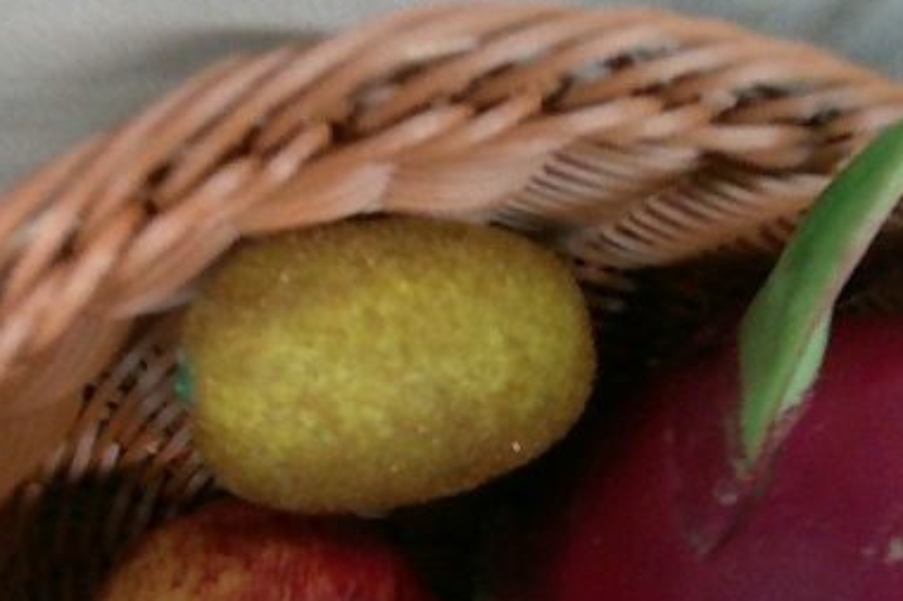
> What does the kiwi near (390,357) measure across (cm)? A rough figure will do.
approximately 4 cm
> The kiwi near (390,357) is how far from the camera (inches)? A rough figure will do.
approximately 5 in
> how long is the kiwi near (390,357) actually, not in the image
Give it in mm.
approximately 64 mm
